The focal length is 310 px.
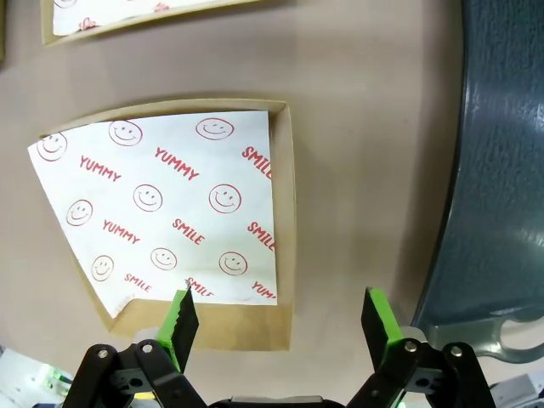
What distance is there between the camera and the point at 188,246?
0.18 meters

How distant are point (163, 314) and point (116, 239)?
6.3 cm

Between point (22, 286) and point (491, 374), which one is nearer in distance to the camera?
point (22, 286)

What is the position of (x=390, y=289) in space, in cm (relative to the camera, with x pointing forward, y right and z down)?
(19.3, 7.9, 5.2)

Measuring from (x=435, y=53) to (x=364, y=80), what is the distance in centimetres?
4.3

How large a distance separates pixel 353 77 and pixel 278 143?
5.0 cm

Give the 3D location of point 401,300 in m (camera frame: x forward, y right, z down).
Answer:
(0.196, 0.090, 0.062)

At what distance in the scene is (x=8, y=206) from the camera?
18.2 centimetres

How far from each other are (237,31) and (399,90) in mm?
85

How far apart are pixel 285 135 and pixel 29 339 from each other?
0.37 meters

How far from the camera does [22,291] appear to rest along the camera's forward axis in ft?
0.73

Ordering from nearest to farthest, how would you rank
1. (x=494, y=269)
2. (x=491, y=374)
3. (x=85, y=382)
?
(x=85, y=382) → (x=494, y=269) → (x=491, y=374)

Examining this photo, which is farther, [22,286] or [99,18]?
[22,286]

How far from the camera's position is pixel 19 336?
10.36 inches

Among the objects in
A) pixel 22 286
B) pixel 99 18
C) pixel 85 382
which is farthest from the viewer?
pixel 22 286

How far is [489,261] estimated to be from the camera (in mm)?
173

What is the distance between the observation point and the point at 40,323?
0.24 meters

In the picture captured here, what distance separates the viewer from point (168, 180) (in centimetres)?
15.9

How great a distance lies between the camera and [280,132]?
150 millimetres

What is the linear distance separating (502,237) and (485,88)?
99mm

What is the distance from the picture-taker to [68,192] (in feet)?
0.46

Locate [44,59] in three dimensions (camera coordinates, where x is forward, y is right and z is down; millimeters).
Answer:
(135, -141, -94)

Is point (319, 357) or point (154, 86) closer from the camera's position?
point (154, 86)
